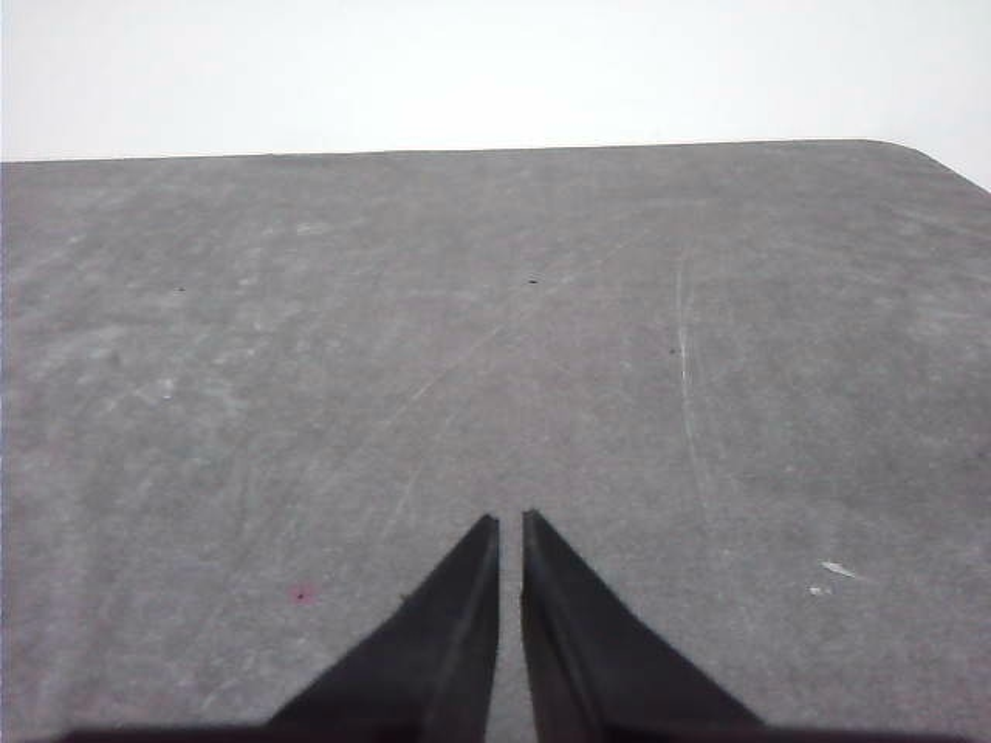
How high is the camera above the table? 0.206 metres.
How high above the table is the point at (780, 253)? 0.000 metres.
